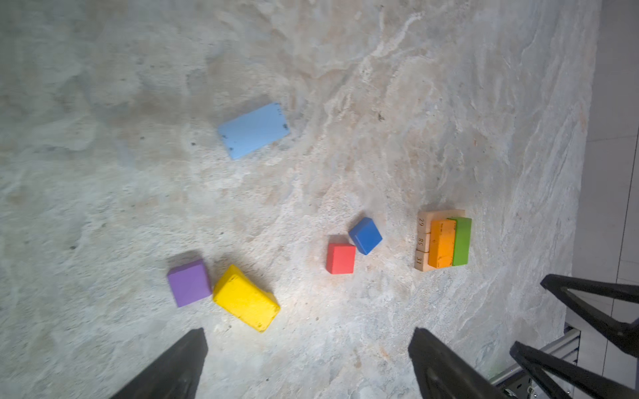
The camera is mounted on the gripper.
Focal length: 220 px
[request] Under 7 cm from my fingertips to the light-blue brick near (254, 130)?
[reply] No
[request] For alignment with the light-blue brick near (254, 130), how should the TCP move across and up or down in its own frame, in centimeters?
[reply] left 4.7 / up 5.9
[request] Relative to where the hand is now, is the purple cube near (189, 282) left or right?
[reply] left
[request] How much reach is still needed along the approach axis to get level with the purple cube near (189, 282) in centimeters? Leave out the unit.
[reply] 9.0
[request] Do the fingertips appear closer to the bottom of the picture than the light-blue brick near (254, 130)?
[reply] Yes
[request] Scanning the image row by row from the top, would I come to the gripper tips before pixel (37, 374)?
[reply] Yes
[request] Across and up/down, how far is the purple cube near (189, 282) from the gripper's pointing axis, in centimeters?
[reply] left 10.2 / down 5.2
